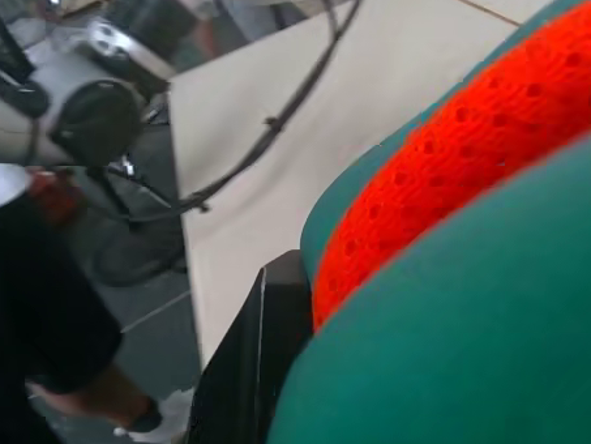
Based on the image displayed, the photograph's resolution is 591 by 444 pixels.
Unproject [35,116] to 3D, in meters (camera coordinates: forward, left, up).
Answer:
(0.309, 0.157, 0.064)

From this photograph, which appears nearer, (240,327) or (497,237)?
(497,237)

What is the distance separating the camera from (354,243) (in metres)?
0.06

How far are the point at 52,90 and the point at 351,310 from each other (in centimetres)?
31.1

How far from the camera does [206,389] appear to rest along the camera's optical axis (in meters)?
0.07

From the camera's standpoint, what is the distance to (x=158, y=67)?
13.20 inches

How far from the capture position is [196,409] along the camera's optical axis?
0.07 metres

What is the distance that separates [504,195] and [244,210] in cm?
36.0

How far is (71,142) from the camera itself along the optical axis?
0.32 metres

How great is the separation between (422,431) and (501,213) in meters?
0.02

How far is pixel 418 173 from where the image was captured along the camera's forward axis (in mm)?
62

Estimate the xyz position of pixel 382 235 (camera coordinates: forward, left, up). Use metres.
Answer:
(0.063, -0.011, -0.002)

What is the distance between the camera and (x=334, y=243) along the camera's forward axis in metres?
0.07

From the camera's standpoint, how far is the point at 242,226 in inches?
15.61

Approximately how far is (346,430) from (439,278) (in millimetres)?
18

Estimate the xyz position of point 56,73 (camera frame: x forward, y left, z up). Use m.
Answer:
(0.316, 0.148, 0.092)

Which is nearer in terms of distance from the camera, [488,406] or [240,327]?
[488,406]

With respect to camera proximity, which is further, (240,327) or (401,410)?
(240,327)

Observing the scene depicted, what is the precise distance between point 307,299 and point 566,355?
0.109 feet

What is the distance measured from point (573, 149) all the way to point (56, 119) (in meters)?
0.32

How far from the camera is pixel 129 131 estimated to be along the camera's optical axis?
339 mm
